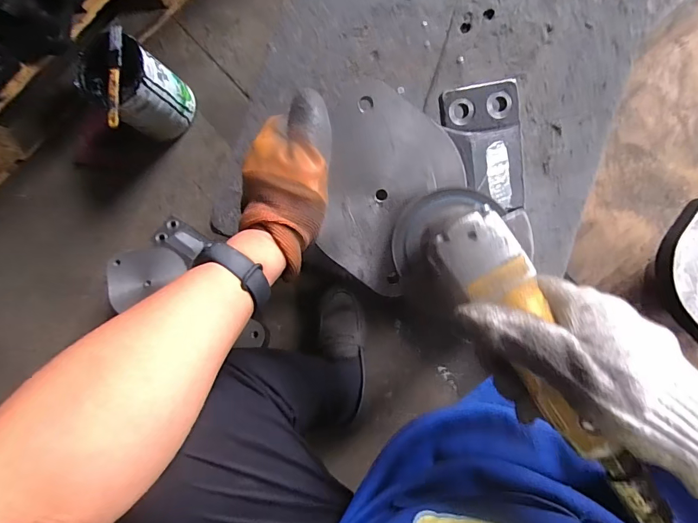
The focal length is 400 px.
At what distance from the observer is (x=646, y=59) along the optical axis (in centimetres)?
54.0

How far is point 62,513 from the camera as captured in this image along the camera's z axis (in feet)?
0.600

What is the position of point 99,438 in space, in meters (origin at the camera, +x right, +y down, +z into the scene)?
(-0.121, 0.086, 0.195)

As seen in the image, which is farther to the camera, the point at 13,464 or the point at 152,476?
the point at 152,476

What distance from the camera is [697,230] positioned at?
0.439 meters

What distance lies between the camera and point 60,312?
0.841m

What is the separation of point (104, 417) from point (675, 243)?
21.37 inches

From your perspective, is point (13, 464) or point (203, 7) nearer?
point (13, 464)

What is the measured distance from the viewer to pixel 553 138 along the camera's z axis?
38.4cm

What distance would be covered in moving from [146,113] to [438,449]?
0.666 m

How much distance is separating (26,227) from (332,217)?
2.630 ft

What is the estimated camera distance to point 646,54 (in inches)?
21.26

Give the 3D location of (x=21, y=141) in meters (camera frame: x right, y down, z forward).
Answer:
(-0.625, -0.230, 0.769)

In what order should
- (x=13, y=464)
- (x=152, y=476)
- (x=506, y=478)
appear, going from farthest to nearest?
(x=506, y=478)
(x=152, y=476)
(x=13, y=464)

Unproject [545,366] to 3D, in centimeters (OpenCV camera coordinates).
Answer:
(10.6, 5.7, 21.8)

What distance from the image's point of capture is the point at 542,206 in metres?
0.384

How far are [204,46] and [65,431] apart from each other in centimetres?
79.1

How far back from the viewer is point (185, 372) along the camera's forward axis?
23.4 cm

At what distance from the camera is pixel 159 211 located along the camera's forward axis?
758 millimetres

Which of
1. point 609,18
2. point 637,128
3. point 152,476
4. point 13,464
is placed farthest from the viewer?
point 637,128

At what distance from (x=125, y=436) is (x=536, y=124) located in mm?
411

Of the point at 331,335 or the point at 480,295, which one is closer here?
the point at 480,295

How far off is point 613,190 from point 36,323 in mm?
1043
